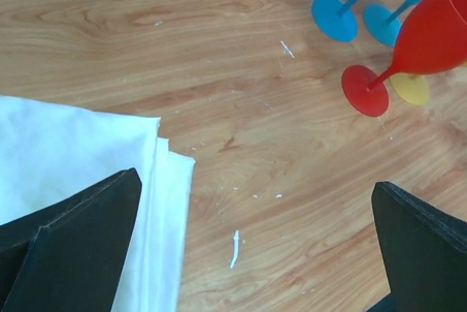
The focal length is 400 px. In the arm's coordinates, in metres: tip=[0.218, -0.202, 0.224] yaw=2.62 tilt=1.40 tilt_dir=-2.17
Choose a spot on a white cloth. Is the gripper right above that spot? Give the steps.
White cloth: pixel (4, 157)
Going straight down, the gripper lands at: (149, 272)
Error right in the image ≈ -0.118 m
Error up in the image ≈ 0.071 m
Image right, in the arm's axes = (cos(yaw), sin(yaw)) = (cos(2.62), sin(2.62)) = (-0.867, 0.498)
Image up, in the arm's axes = (-sin(yaw), cos(yaw)) = (-0.498, -0.867)
Move = error right * image right + error up * image up = -0.118 * (-0.867, 0.498) + 0.071 * (-0.498, -0.867) = (0.067, -0.120) m
Goal = tip + move = (0.218, -0.202) + (0.067, -0.120) = (0.285, -0.322) m
Distance to move = sqrt(0.067^2 + (-0.120)^2) = 0.137 m
Lined up (within 0.02 m)? 0.137 >= 0.02, so no
